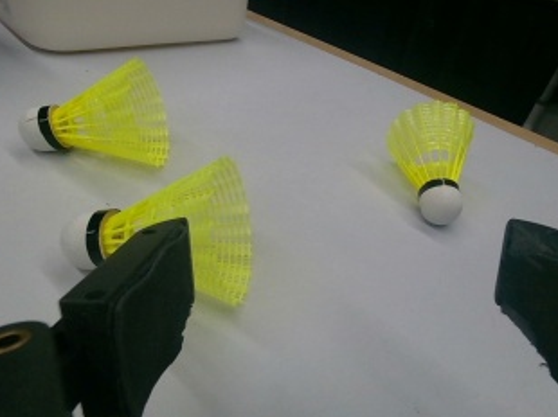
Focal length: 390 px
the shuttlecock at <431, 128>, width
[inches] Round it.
about 2in
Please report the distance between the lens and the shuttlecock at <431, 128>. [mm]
about 266mm
